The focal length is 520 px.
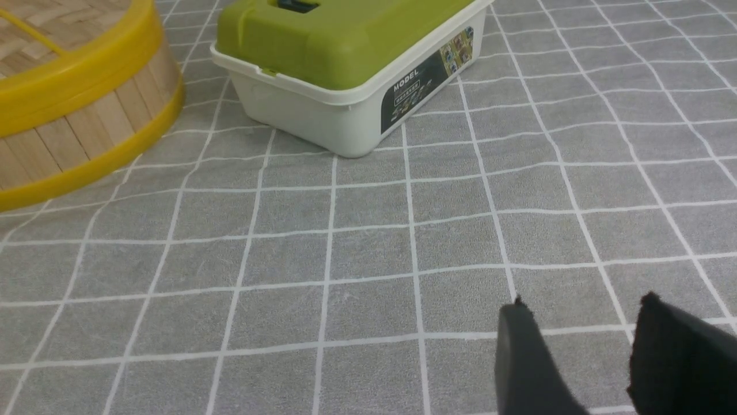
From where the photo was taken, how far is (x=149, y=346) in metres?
0.268

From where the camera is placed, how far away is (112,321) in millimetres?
282

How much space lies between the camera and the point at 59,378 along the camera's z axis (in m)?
0.259

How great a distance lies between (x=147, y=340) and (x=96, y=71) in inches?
7.27

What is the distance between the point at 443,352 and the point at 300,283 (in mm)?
88

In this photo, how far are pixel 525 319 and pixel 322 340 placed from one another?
17.0cm

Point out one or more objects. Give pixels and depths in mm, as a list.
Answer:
- basket [75, 132]: 348 mm

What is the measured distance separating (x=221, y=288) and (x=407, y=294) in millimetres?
104

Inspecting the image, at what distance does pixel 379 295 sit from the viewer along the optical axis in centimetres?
27.3

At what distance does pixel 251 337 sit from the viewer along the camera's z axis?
0.868ft

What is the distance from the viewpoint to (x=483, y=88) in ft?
1.361

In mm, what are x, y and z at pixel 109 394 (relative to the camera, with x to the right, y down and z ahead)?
(-129, 85, 250)

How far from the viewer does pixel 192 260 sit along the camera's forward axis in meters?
0.309

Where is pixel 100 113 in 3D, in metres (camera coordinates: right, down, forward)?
(-0.188, -0.070, 0.355)

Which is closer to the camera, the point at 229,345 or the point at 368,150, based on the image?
the point at 229,345

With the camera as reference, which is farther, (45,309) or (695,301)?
(45,309)

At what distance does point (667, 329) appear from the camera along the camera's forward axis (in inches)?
3.75

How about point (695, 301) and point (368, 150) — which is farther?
point (368, 150)
